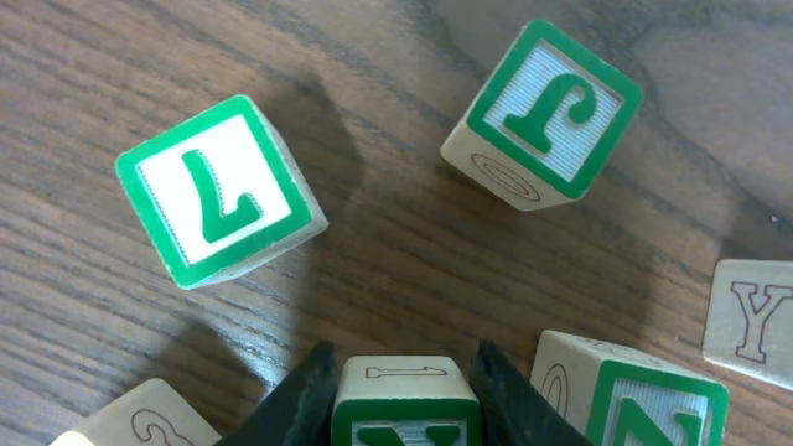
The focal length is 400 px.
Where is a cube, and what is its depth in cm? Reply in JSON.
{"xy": [535, 135], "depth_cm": 8.4}
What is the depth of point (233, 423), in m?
0.105
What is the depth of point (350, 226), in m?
0.110
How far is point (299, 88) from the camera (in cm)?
11.1
